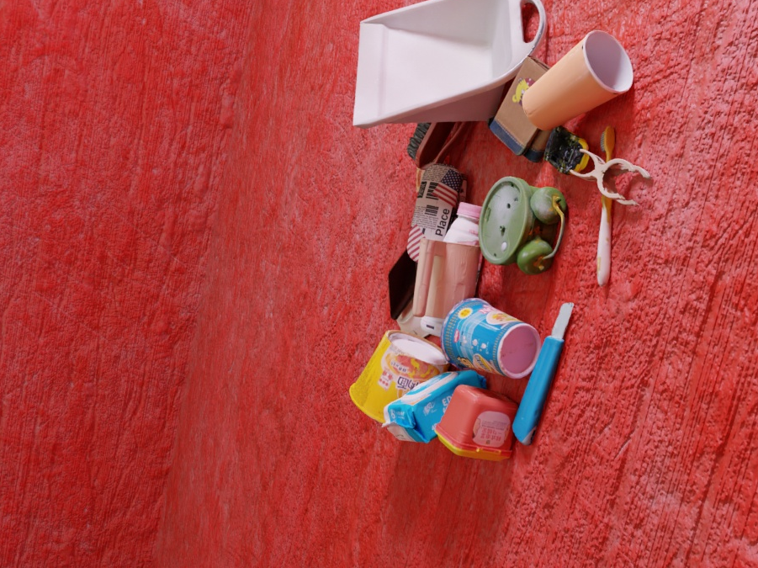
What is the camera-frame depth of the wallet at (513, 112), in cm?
102.1
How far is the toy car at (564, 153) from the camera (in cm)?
95.9
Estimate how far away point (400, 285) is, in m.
1.249
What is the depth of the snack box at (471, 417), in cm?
100.2
